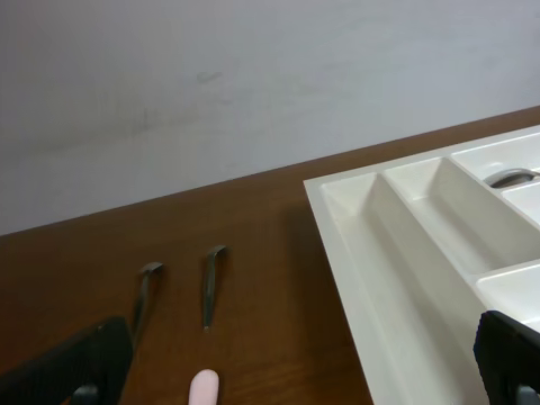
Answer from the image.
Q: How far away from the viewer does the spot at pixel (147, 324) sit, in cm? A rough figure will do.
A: 37 cm
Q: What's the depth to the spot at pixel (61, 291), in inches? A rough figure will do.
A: 18 in
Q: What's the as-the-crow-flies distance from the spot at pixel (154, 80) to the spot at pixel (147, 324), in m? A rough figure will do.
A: 0.36 m
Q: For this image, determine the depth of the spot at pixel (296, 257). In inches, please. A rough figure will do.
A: 16 in
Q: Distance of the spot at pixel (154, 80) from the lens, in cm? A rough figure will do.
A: 56 cm
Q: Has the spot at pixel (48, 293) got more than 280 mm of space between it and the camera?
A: Yes
